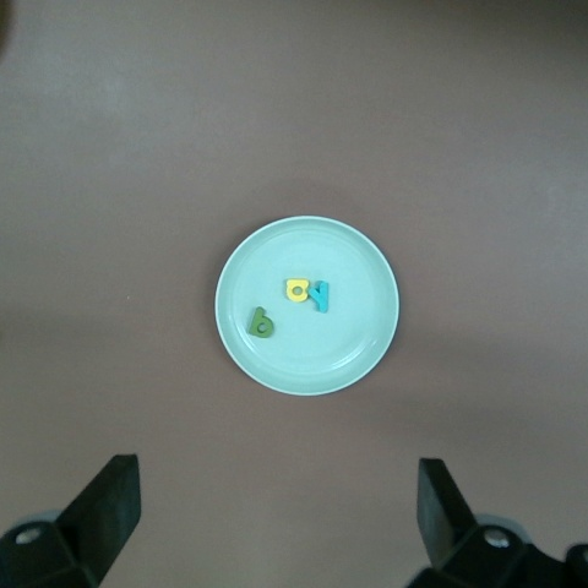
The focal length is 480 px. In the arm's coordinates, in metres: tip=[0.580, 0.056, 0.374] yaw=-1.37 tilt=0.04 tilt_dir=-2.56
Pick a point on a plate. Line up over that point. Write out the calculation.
Plate: at (308, 374)
Spot straight below the gripper: (295, 298)
Offset right in the image ≈ 0.013 m
Offset up in the image ≈ -0.088 m
Image right, in the arm's axes = (cos(yaw), sin(yaw)) = (cos(-1.37), sin(-1.37)) = (0.199, -0.980)
Image up, in the arm's axes = (-sin(yaw), cos(yaw)) = (0.980, 0.199)
Move = offset right × image right + offset up × image up = 0.013 × (0.199, -0.980) + (-0.088) × (0.980, 0.199) = (-0.084, -0.030) m
Goal = tip + move = (0.580, 0.056) + (-0.084, -0.030) = (0.496, 0.026) m
Distance to move = √((-0.084)² + (-0.030)²) = 0.089 m
Lined up before the move (within 0.02 m)? 0.089 ≥ 0.02, so no
